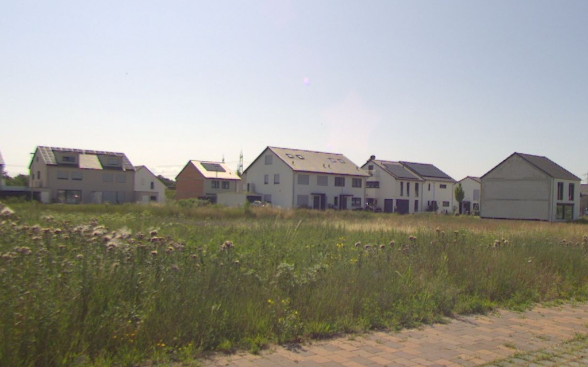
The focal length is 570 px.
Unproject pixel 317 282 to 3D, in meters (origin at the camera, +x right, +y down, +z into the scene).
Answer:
(0.30, 1.17, 6.91)

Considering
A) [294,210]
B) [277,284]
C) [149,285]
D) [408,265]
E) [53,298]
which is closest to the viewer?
[53,298]

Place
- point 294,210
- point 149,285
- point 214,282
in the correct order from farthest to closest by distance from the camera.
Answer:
point 294,210 > point 214,282 > point 149,285

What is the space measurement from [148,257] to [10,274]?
1.64 m

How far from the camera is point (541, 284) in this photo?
8743 mm

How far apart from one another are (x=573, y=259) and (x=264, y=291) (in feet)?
21.5

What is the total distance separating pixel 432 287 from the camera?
296 inches

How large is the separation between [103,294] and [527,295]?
594 cm

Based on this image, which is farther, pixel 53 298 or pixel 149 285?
pixel 149 285

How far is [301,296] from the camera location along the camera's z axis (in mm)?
6347

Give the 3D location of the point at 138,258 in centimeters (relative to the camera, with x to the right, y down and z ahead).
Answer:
(-172, 82, 658)

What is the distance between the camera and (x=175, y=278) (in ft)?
18.8

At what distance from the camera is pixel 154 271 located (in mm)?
6291

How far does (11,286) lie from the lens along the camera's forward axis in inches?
193

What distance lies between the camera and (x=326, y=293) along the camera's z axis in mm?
6448

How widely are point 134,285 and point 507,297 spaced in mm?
5262

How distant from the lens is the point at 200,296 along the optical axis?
5637 mm

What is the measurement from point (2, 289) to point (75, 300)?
0.55 m

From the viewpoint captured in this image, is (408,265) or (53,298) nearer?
(53,298)

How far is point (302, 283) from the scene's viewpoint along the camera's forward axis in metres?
6.57

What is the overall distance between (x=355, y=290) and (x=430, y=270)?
6.33 feet

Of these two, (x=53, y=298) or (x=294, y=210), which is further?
(x=294, y=210)

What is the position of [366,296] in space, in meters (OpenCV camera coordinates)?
(0.87, 1.27, 6.57)
